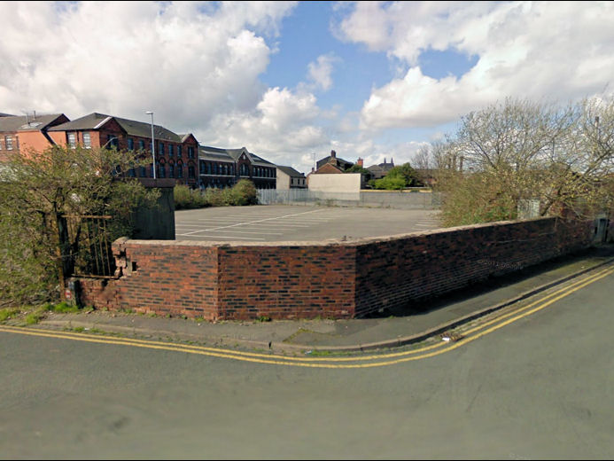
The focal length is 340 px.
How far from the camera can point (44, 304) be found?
22.7 feet

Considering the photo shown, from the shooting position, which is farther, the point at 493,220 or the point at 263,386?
the point at 493,220

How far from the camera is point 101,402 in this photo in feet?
12.8

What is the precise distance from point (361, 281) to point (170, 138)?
25.4 meters

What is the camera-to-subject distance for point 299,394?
13.5ft

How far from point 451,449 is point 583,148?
12.3 metres

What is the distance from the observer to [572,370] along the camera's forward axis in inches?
175

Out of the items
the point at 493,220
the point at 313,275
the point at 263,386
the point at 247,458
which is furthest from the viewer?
the point at 493,220

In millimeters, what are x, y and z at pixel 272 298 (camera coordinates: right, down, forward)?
(-630, 1239, 6222)

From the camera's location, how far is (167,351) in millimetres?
5200

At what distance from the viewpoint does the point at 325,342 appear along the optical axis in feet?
18.0

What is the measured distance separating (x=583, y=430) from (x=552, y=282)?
733 centimetres

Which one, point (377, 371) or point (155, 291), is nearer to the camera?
point (377, 371)

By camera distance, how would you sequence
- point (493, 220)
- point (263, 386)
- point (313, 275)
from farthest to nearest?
point (493, 220)
point (313, 275)
point (263, 386)

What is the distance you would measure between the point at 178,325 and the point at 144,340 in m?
0.60

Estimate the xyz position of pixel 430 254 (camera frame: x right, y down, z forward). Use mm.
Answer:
(2740, 544, 7581)

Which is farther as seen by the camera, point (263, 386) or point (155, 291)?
point (155, 291)

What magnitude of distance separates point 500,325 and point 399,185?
54372 millimetres

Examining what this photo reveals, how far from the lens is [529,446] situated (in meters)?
3.20

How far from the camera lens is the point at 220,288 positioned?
20.1 ft

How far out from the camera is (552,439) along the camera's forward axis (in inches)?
128

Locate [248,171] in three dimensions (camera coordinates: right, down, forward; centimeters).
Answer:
(-957, -964, 5584)

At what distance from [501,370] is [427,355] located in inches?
38.4
